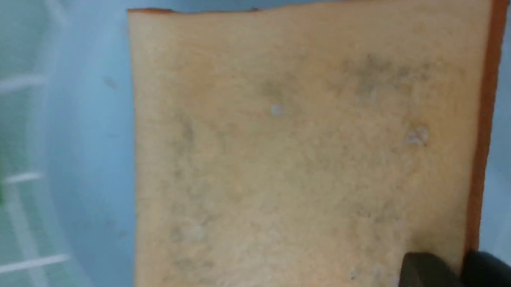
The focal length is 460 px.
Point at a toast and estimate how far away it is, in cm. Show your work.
Pixel: (296, 163)
Endpoints: (136, 173), (485, 166)
Size in the image = √((485 − 136)² + (173 − 166)²) = 349 px
Real size ≈ 9.4 cm
Depth = focal length × real size ÷ size in the image = 460 × 9.4 ÷ 349 = 12.4 cm
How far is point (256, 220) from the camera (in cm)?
12.7
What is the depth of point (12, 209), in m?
0.21
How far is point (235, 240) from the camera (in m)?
0.13
